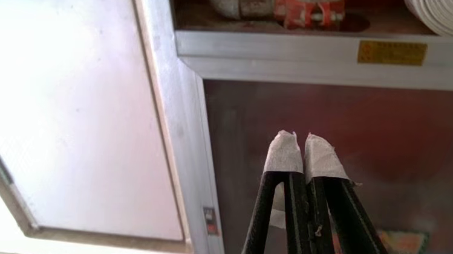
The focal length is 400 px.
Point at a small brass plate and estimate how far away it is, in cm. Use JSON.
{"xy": [392, 52], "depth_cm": 55.5}
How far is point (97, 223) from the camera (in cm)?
125.1
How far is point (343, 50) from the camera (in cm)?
56.1
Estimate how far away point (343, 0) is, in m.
0.58
